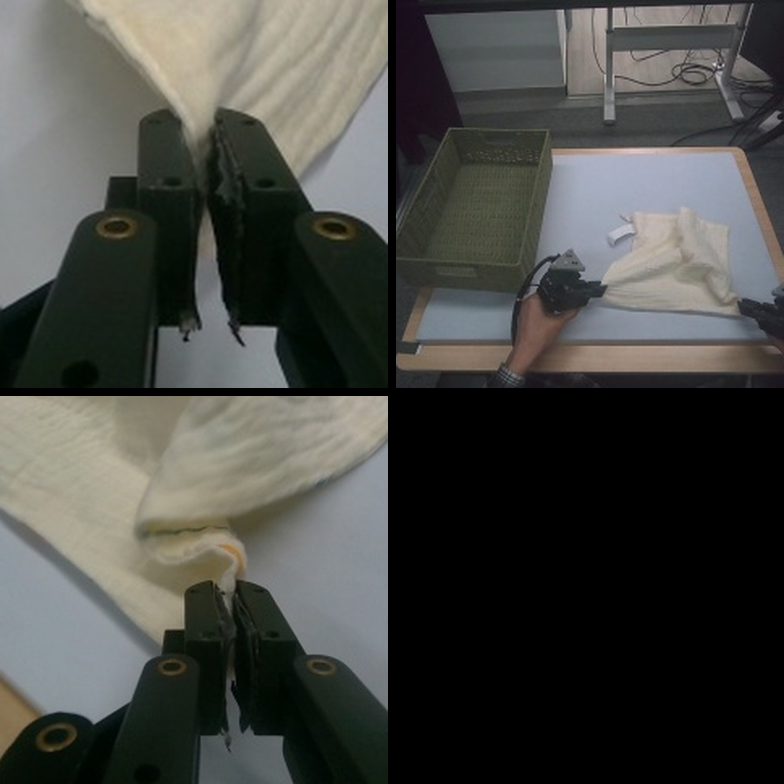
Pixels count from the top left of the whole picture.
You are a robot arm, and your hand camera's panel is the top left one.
Query: distance from camera to the point at (x=214, y=121)? (Unit: centimeters) Number only.
Result: 11.1
Query: Please estimate how far the point at (x=208, y=133) lies from the point at (x=214, y=121). (Unit: centimeters) Number only.
Result: 0.3
Query: Tell me how far into the scene the point at (x=208, y=133) sits, measured from the camera. (Unit: centimeters) Number only.
Result: 11.0
Query: What's the depth of the point at (x=71, y=154) in this frame? (Unit: centimeters) Number only.
Result: 13.9
Query: I need to know if the point at (x=374, y=75) is closer than 12 cm to the camera. Yes or no?
Result: no
